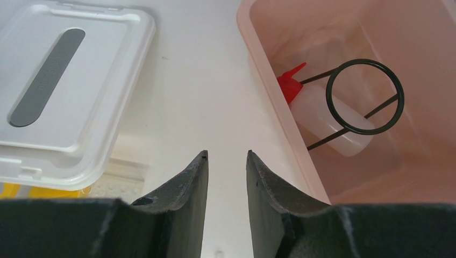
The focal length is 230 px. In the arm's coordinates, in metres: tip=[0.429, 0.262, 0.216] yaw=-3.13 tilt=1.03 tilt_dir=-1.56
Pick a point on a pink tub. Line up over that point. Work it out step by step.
Pink tub: pixel (376, 32)
Going straight down, the gripper lands at: (228, 158)
Error right in the picture ≈ 0.212 m
Error up in the picture ≈ 0.178 m
Picture right, in the arm's axes = (cos(yaw), sin(yaw)) = (cos(-3.13), sin(-3.13)) = (-1.000, -0.012)
Picture up, in the arm's axes = (-sin(yaw), cos(yaw)) = (0.012, -1.000)
Move = error right × picture right + error up × picture up = 0.212 × (-1.000, -0.012) + 0.178 × (0.012, -1.000) = (-0.210, -0.181) m
New position = tip + move = (0.429, 0.262) + (-0.210, -0.181) = (0.219, 0.081) m
Distance to move = √((-0.210)² + (-0.181)²) = 0.277 m
Lined up already (within 0.02 m)? 0.277 ≥ 0.02, so no
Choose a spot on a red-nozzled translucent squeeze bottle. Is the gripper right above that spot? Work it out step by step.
Red-nozzled translucent squeeze bottle: pixel (322, 115)
Going straight down, the gripper lands at: (228, 158)
Error right in the picture ≈ 0.128 m
Error up in the picture ≈ 0.057 m
Picture right, in the arm's axes = (cos(yaw), sin(yaw)) = (cos(-3.13), sin(-3.13)) = (-1.000, -0.012)
Picture up, in the arm's axes = (-sin(yaw), cos(yaw)) = (0.012, -1.000)
Move = error right × picture right + error up × picture up = 0.128 × (-1.000, -0.012) + 0.057 × (0.012, -1.000) = (-0.127, -0.059) m
New position = tip + move = (0.429, 0.262) + (-0.127, -0.059) = (0.302, 0.203) m
Distance to move = √((-0.127)² + (-0.059)²) = 0.140 m
Lined up (within 0.02 m)? 0.140 ≥ 0.02, so no
